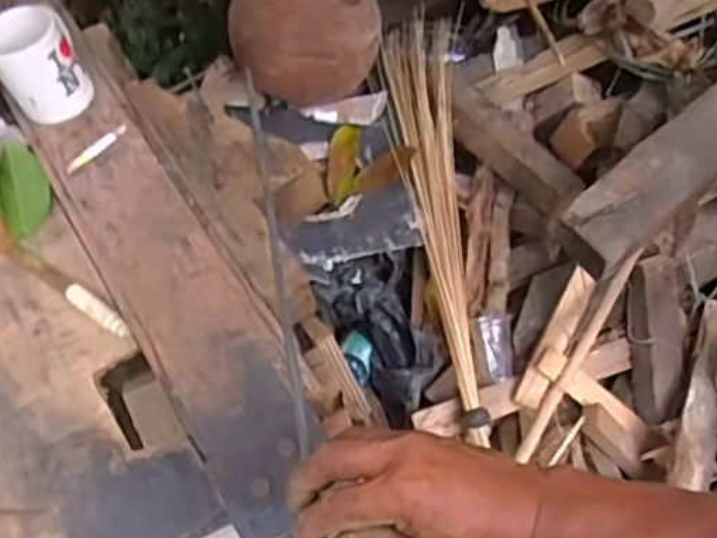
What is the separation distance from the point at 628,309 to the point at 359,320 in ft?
1.315

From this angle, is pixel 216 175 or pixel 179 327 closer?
pixel 179 327

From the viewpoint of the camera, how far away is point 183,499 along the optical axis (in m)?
0.698

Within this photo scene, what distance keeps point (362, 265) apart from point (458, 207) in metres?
0.166

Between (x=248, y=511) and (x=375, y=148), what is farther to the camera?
(x=375, y=148)

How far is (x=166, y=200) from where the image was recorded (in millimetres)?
823

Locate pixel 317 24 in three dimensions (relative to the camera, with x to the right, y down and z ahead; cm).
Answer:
(-5.5, -33.8, 112.1)

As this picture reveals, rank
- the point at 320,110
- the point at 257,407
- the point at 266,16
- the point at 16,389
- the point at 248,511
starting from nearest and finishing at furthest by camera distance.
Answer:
the point at 248,511 → the point at 257,407 → the point at 16,389 → the point at 266,16 → the point at 320,110

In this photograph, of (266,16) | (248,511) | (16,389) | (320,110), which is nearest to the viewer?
(248,511)

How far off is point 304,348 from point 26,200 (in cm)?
38.5

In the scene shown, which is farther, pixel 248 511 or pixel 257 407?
pixel 257 407

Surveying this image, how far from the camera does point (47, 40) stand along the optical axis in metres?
0.856

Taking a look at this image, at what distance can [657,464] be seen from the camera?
4.066 feet

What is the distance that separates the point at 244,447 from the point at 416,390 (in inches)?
19.69

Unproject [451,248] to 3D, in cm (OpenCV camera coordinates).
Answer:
(13.8, -3.0, 116.5)

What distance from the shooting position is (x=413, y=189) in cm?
116.7

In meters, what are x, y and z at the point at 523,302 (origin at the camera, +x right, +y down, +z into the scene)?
(0.256, 0.051, 1.214)

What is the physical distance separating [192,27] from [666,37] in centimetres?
84.7

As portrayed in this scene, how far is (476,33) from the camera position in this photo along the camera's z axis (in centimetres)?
133.9

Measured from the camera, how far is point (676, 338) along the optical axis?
1153 mm

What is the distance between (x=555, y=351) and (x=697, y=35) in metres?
0.515

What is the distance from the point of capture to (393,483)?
0.447m

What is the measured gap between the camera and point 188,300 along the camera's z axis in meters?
0.751
